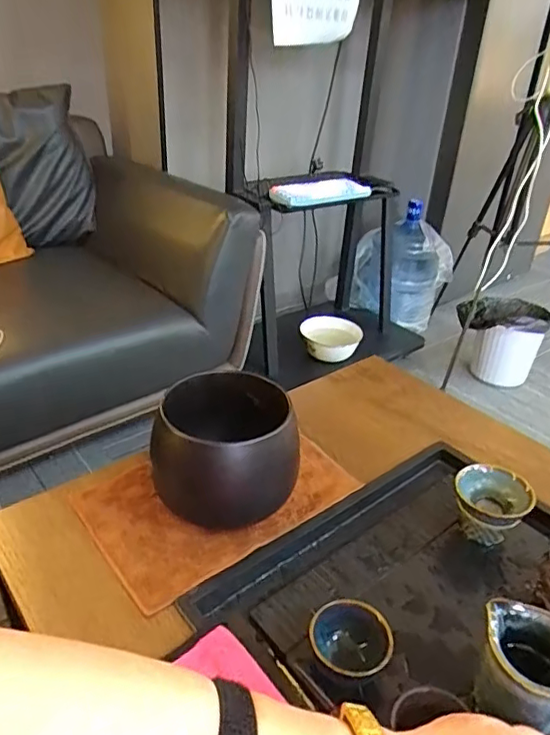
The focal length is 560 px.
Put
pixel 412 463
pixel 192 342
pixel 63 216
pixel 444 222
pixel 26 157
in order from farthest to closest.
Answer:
pixel 444 222 → pixel 63 216 → pixel 26 157 → pixel 192 342 → pixel 412 463

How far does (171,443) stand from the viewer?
1.756 ft

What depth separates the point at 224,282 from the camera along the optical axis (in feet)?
4.870

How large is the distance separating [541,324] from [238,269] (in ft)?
3.279

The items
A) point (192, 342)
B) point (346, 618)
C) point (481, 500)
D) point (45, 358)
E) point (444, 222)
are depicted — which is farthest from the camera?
point (444, 222)

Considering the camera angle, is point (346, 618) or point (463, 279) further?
point (463, 279)

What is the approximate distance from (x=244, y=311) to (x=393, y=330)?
68.5 centimetres

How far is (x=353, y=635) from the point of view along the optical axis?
1.496ft

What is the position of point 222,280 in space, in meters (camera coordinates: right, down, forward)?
(-0.139, -0.230, 1.479)

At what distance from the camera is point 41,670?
22.8cm

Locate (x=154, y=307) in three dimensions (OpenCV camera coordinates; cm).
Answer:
(-34.3, -17.0, 158.7)

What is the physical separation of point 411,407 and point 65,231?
133.7cm

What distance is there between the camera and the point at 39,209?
1.670 metres

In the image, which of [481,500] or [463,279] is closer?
[481,500]

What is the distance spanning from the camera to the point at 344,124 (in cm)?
223.5

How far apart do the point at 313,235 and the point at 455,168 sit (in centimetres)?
63.6

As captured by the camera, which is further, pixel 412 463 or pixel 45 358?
pixel 45 358

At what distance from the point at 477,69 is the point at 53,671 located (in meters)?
2.256

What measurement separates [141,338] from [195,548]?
0.797 metres

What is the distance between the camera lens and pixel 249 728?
0.264 meters

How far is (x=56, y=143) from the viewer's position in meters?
1.577

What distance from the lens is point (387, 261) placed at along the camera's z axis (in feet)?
6.414

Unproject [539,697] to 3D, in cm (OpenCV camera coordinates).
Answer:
(17.4, 21.7, 36.7)
